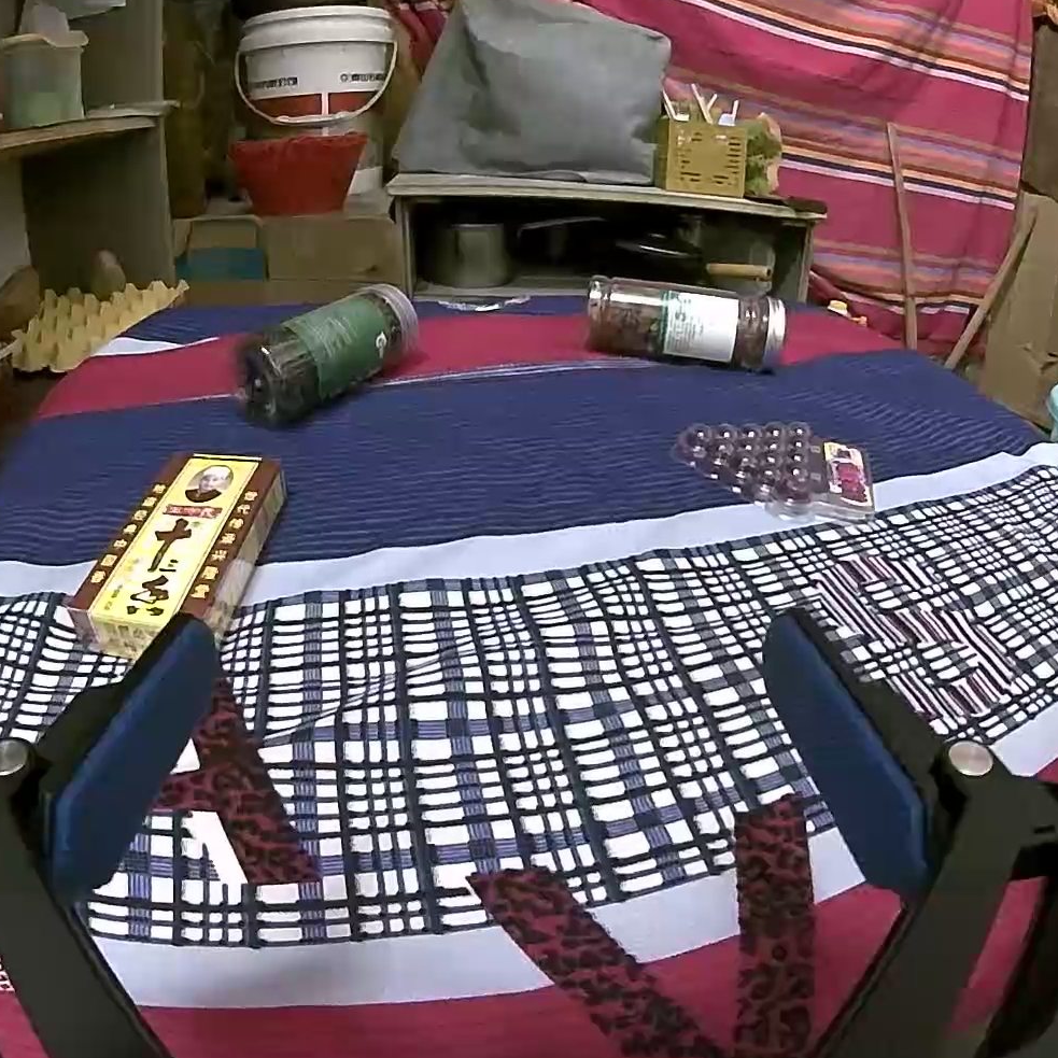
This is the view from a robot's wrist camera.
To push the green-labelled jar at 327,353 toward the white-labelled jar at 686,321, which side of the green-labelled jar at 327,353 does my hand go on, left or right, from the camera's view?
left
A point one quarter of the way from the white-labelled jar at 686,321 toward the green-labelled jar at 327,353 lies on which side of the white-labelled jar at 686,321, left or right?
left
